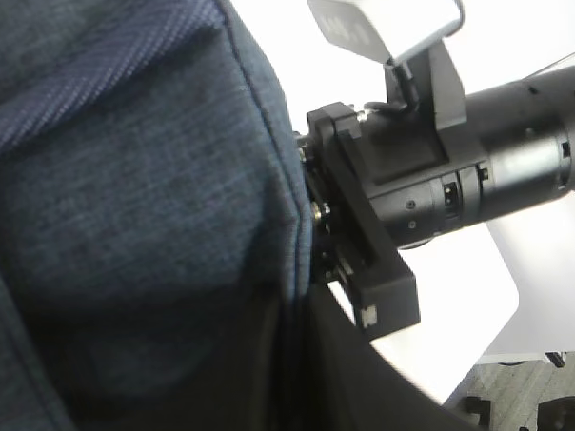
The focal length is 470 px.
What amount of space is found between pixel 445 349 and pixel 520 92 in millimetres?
421

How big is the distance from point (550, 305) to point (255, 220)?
0.760 m

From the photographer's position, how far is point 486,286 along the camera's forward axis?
25.42 inches

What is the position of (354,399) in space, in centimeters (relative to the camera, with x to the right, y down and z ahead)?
(1.0, 2.7, 7.0)

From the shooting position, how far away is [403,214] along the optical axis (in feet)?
0.649

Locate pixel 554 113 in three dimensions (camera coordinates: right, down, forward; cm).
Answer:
(11.6, -4.4, 20.4)

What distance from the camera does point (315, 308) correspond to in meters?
0.102

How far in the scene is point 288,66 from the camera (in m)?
0.560

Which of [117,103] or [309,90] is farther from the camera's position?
[309,90]

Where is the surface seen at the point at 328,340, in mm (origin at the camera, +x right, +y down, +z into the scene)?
(8, 23, 89)

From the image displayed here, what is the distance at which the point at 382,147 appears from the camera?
19.8 cm

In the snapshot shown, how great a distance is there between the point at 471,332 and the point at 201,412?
60.1cm

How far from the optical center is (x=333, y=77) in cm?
59.7

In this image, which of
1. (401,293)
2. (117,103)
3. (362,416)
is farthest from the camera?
(401,293)

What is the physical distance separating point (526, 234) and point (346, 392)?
73.6cm

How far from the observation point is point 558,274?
715 mm

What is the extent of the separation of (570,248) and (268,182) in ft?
2.394

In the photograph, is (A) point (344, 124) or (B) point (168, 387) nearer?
(B) point (168, 387)

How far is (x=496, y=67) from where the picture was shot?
2.175 ft

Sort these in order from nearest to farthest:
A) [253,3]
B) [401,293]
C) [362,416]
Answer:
[362,416], [401,293], [253,3]

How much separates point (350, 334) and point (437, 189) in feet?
0.397

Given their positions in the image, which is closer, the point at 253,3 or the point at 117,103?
the point at 117,103

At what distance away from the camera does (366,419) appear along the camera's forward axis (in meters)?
0.064
